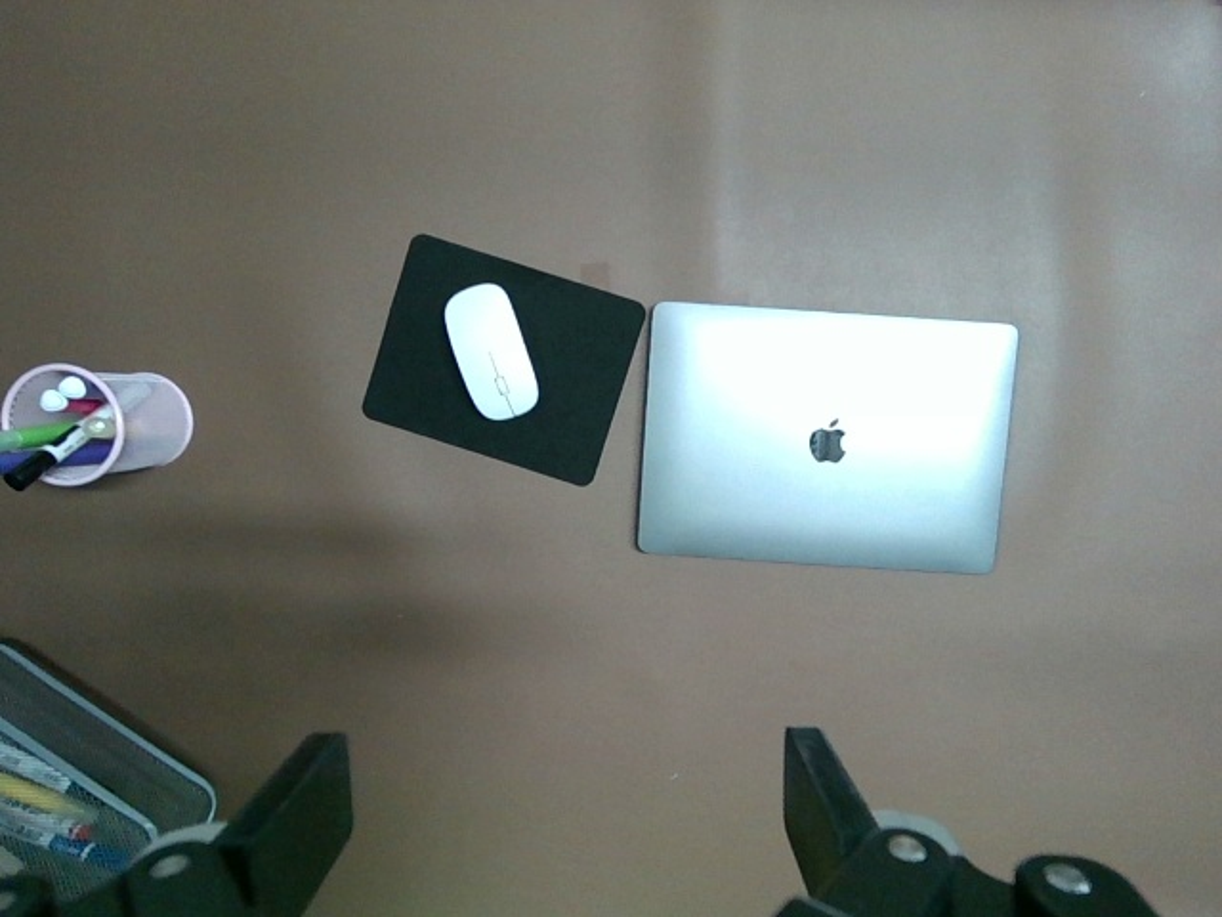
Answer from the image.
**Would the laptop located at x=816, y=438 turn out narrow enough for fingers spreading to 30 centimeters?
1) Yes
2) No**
1)

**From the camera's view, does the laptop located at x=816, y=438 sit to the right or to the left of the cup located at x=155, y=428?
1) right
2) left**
1)

